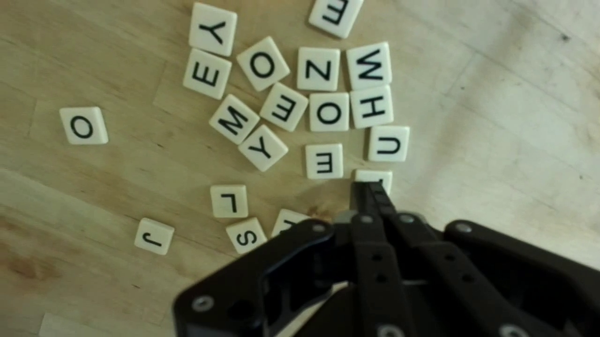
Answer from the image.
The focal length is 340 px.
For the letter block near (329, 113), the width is 19 mm.
